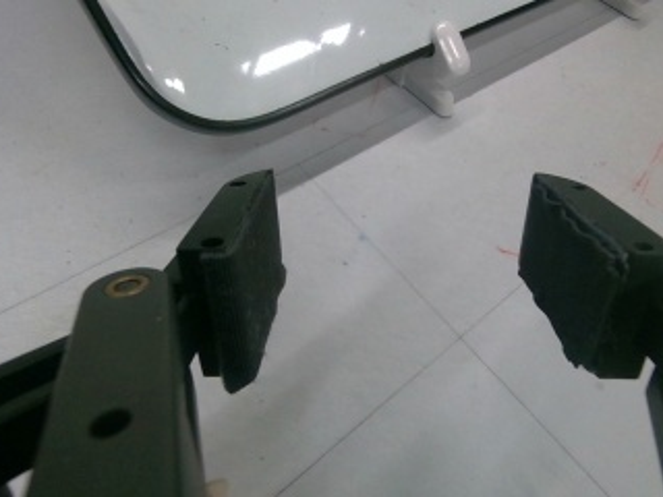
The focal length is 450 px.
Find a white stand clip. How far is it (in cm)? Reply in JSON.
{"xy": [425, 77], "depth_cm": 19.8}
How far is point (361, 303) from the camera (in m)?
0.153
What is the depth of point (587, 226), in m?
0.086
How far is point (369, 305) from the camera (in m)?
0.153
